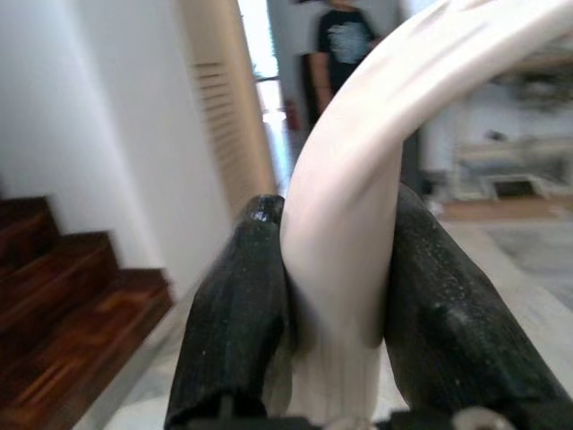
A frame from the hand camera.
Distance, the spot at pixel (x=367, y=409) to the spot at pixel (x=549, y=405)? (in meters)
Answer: Estimated: 0.04 m.
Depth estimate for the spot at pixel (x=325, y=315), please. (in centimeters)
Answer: That's 7 cm.
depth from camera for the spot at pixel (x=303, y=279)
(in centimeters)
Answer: Roughly 6 cm.
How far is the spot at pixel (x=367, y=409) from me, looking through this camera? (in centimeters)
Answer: That's 9 cm.
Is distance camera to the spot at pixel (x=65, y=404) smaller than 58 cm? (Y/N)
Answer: N.
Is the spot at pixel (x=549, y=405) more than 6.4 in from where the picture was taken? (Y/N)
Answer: N.
